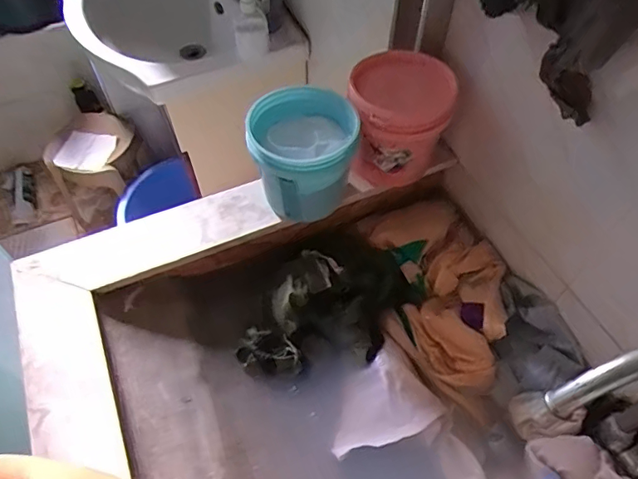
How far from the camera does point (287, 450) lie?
51.0cm

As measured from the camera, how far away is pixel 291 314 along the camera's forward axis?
1.894 feet

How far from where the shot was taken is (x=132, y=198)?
1589mm

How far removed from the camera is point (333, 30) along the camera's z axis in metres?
1.06

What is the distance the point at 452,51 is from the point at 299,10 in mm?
506

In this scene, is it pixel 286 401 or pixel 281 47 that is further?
pixel 281 47

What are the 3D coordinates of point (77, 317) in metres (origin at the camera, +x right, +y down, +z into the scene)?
(-0.259, 0.083, 0.521)

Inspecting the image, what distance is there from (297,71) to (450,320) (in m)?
0.72

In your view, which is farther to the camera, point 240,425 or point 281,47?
point 281,47

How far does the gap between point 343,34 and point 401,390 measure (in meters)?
0.84

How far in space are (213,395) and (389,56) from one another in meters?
0.44

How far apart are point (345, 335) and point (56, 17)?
1.03 metres

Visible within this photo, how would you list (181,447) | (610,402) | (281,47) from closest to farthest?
(181,447) → (610,402) → (281,47)

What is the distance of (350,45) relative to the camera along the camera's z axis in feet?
3.69

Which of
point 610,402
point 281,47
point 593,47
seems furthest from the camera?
point 281,47

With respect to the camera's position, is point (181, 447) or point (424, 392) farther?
point (424, 392)

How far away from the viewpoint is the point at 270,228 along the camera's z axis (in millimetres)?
591

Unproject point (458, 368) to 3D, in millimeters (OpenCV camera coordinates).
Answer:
(159, 148, 555)

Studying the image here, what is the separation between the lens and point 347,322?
0.59 meters

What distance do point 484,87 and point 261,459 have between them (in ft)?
1.64

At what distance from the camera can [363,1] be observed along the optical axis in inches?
41.44

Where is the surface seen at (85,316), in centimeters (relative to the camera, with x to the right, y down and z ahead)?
(-25.2, 8.3, 52.3)

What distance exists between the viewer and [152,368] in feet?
1.73
